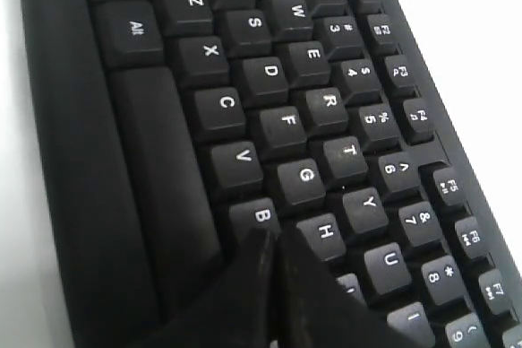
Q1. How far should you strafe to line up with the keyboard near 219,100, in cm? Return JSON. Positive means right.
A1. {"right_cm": -1.7}

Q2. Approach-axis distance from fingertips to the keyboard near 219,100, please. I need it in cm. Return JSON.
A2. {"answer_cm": 3.6}

